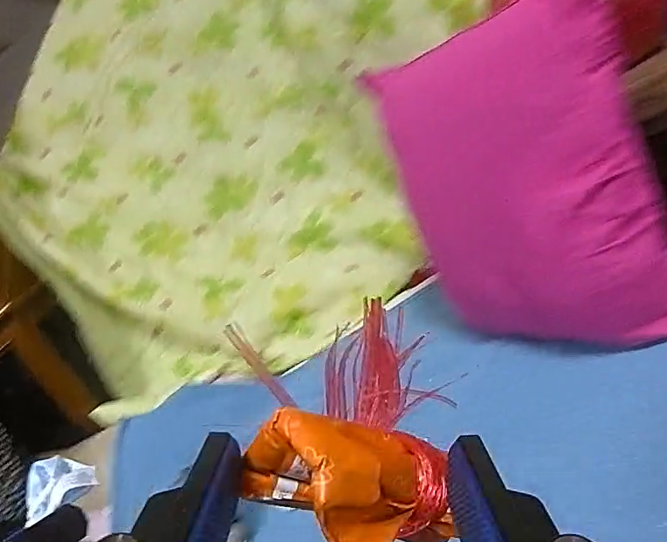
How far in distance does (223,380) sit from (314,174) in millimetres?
502

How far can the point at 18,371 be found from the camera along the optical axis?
3.866ft

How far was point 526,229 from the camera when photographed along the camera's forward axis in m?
0.500

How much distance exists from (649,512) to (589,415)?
13.5 cm

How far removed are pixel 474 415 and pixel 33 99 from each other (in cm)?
130.7

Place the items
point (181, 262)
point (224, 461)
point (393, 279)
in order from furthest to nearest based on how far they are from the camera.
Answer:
point (181, 262) → point (393, 279) → point (224, 461)

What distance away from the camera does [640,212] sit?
0.427 meters

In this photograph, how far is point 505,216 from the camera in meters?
0.514

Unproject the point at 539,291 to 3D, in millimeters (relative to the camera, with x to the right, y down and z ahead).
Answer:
(212, 20, 525)

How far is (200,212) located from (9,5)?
10.652 feet

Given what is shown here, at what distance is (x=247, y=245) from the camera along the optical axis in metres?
1.225

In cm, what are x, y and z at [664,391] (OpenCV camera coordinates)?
(31.2, 10.9, 42.7)

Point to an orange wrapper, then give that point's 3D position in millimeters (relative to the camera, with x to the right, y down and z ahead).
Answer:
[347,478], at (3, 46, 114)

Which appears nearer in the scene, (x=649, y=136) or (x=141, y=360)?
(x=649, y=136)

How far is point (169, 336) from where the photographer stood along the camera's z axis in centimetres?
129.0

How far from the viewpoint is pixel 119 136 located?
3.988ft

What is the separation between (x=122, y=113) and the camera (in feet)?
3.952

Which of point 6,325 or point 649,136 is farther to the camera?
point 6,325
